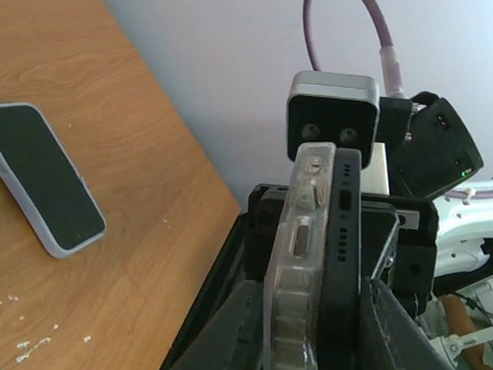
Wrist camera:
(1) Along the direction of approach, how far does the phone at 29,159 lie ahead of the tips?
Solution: The phone at 29,159 lies ahead of the gripper tips, along the gripper axis, by 28.7 centimeters.
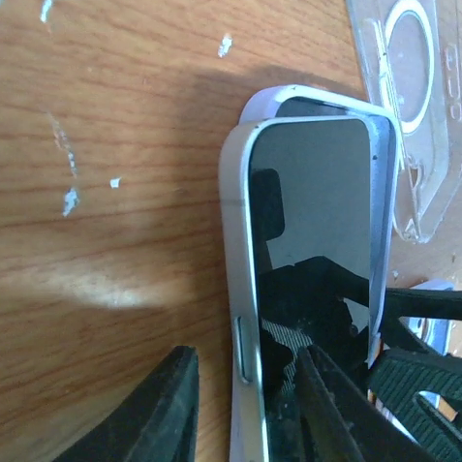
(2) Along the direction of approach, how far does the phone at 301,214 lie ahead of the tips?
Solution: The phone at 301,214 lies ahead of the gripper tips, along the gripper axis, by 1.8 centimeters.
